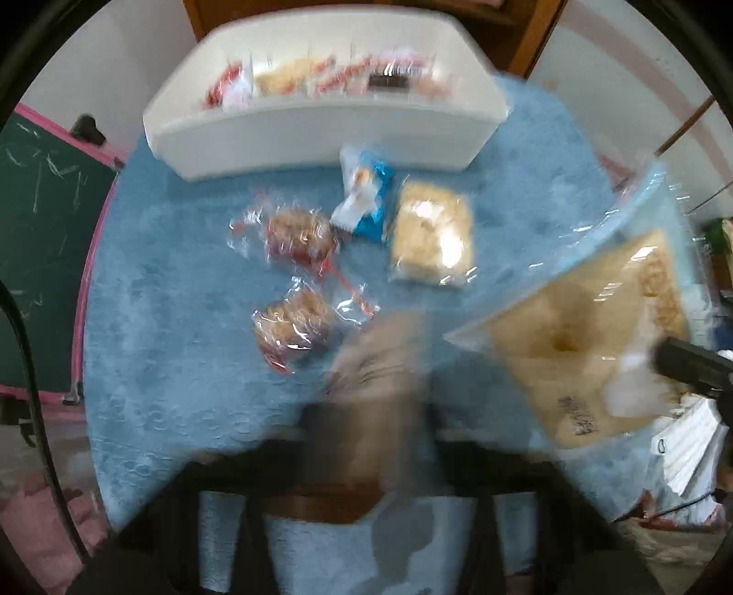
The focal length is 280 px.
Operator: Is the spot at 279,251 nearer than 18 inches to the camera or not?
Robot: yes
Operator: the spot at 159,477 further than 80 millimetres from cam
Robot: yes
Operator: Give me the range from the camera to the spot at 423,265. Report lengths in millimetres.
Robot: Roughly 195 millimetres from the viewpoint.
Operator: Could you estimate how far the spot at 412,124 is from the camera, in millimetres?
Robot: I'd say 158 millimetres.
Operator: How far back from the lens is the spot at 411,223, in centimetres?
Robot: Approximately 20.1 centimetres.
